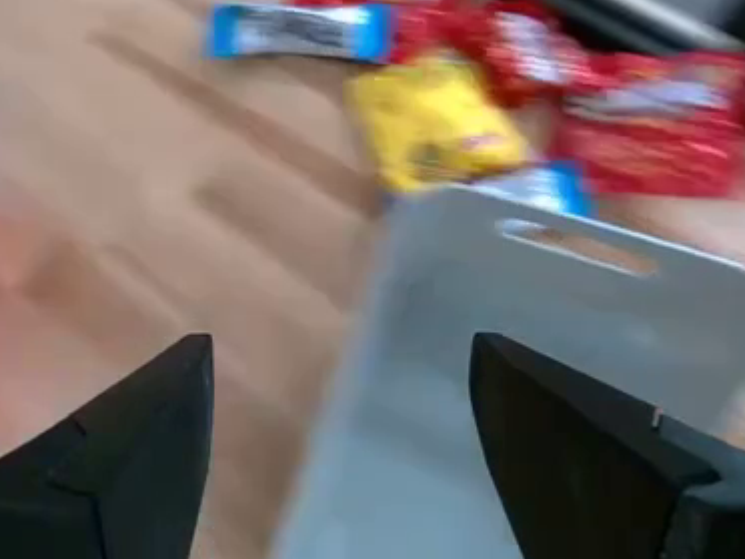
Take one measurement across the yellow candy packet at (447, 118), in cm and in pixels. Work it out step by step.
Real size ≈ 6.1 cm
Endpoints: (371, 143), (491, 104)
Apparent size = sqrt((491 - 371)^2 + (143 - 104)^2) = 126 px
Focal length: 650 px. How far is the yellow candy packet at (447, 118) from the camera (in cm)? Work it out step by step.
Depth = focal length * real size / apparent size = 650 * 6.1 / 126 = 31.5 cm
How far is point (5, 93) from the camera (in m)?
0.37
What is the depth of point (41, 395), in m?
0.32
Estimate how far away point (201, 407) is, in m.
0.09
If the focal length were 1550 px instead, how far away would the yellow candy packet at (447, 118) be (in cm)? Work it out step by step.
Depth = focal length * real size / apparent size = 1550 * 6.1 / 126 = 75.0 cm
